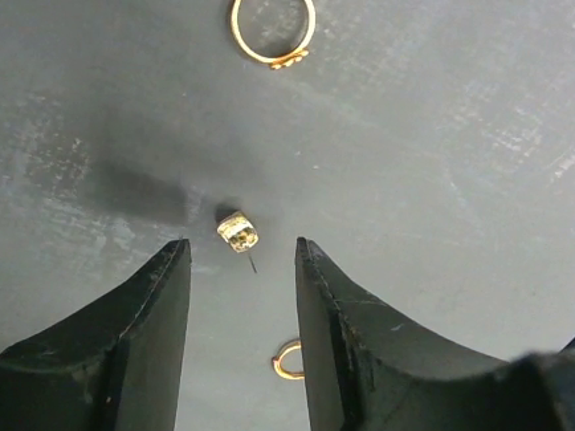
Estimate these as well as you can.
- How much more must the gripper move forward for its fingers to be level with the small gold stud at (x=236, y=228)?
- 12mm
